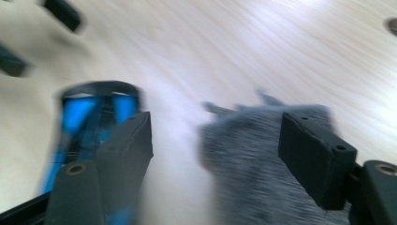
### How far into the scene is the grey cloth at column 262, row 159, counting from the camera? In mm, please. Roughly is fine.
around 175 millimetres

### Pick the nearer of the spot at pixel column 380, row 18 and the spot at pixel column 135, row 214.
the spot at pixel column 135, row 214

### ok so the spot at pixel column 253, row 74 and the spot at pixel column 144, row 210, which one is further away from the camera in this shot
the spot at pixel column 253, row 74

